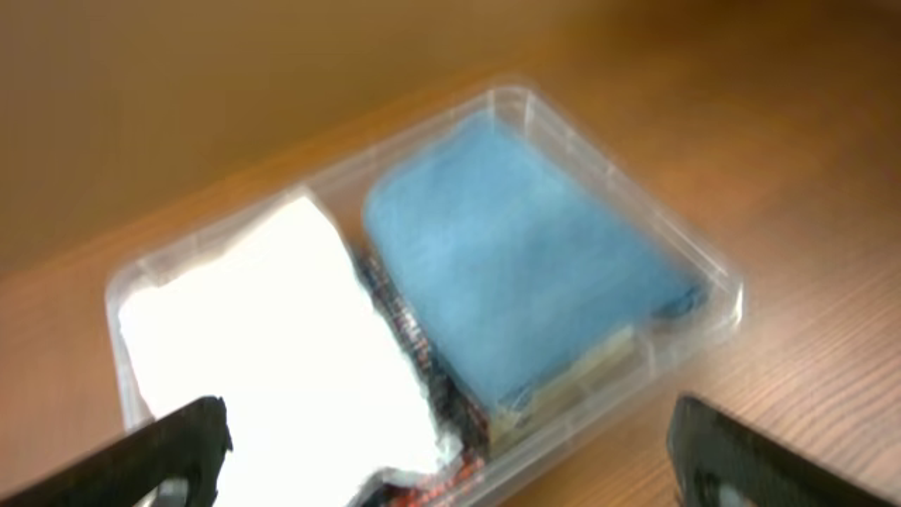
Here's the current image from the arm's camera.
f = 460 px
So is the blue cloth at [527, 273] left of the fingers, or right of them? Right.
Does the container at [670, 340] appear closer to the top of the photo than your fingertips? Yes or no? Yes.
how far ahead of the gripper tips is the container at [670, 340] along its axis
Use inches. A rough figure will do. Around 11 inches.
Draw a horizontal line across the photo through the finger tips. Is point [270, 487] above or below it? Below.
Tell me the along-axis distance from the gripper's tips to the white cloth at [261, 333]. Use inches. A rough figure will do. Around 8 inches.
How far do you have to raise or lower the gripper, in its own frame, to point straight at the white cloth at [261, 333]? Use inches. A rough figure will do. Down 5 inches.
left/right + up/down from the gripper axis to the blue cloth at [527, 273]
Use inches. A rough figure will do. Right 2 inches, down 3 inches.
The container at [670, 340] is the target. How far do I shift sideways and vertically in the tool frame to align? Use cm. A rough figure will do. Right 20 centimetres, down 18 centimetres.
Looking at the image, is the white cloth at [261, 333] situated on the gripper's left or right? Left.
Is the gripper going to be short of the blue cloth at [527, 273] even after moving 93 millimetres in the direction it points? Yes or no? Yes.
